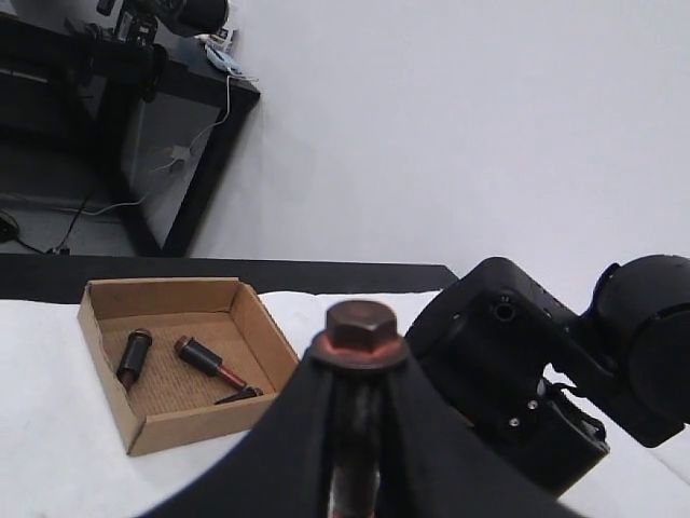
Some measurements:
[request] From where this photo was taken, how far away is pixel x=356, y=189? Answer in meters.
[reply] 1.057 m from the camera.
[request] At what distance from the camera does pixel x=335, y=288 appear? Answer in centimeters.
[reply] 70.6 cm from the camera.
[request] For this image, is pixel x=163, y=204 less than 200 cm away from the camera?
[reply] Yep.
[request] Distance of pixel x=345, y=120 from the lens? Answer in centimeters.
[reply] I'd say 108.7 cm.
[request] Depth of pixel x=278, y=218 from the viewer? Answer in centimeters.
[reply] 124.9 cm.
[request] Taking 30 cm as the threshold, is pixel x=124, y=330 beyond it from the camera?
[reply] Yep.
